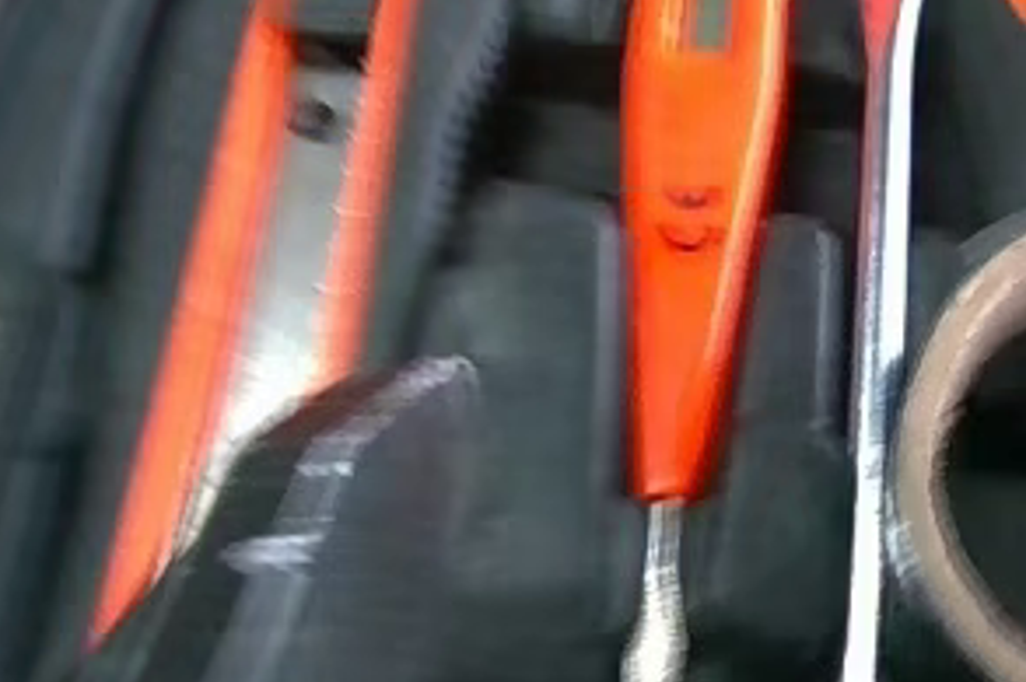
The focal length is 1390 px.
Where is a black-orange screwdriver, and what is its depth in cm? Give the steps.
Position in the image: (705, 57)
Edges: (625, 210), (762, 220)
Span in pixels = sqrt((762 - 625)**2 + (220 - 210)**2) = 137 px
Physical span ~ 1.4 cm
Distance from the camera = focal length * physical span / span in pixels = 1390 * 1.4 / 137 = 14.2 cm
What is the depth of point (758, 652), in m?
0.127
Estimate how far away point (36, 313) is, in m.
0.131
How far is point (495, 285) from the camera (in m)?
0.140
